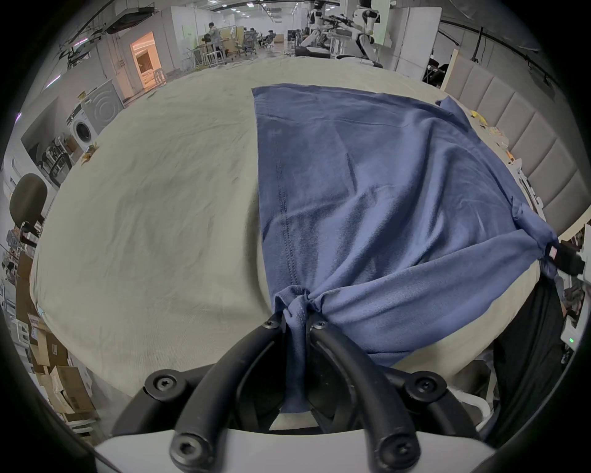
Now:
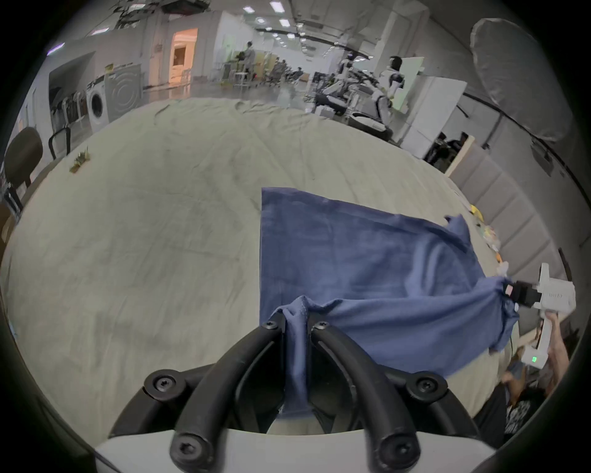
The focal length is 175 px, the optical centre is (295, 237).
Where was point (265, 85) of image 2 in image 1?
[241, 56]
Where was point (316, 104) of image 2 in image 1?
[296, 56]
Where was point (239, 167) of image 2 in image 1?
[232, 90]
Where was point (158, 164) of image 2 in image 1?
[165, 112]
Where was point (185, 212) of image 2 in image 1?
[194, 118]
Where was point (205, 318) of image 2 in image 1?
[215, 153]
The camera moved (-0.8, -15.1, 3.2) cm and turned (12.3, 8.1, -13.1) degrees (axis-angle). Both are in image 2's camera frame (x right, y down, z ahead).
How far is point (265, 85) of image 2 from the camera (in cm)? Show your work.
In image 1: (241, 56)
Lens distortion: too large to triangulate
Estimated depth ≈ 419.5 cm
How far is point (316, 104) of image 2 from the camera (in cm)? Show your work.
In image 1: (296, 56)
Lens distortion: too large to triangulate
Estimated depth ≈ 293.4 cm
